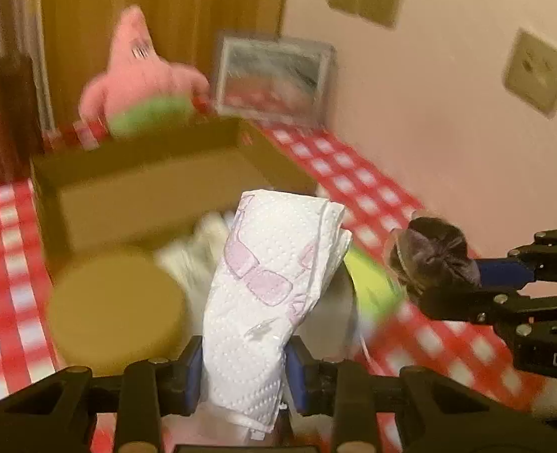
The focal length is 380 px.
(1) Depth to pixel (440, 63), please.
(A) 211.7 cm (B) 102.5 cm (C) 24.0 cm (D) 49.6 cm
Solution: D
(2) Give an estimate of the distance between pixel (419, 417) and pixel (233, 403).
(A) 7.6 cm (B) 15.5 cm
Solution: A
(3) Guess how far pixel (266, 79) is from the lens.
(A) 45.4 cm (B) 66.2 cm (C) 31.1 cm (D) 96.7 cm
Solution: B
(4) how far away is pixel (233, 403) from the camera in this shot
(A) 19.8 cm (B) 12.3 cm
Solution: B
(5) Is pixel (380, 145) nearer the camera than pixel (123, 318), or is it the reverse?
(A) pixel (380, 145) (B) pixel (123, 318)
Solution: B
(6) Distance, pixel (266, 79) to pixel (372, 19)?
(A) 22.8 cm (B) 16.3 cm
Solution: A
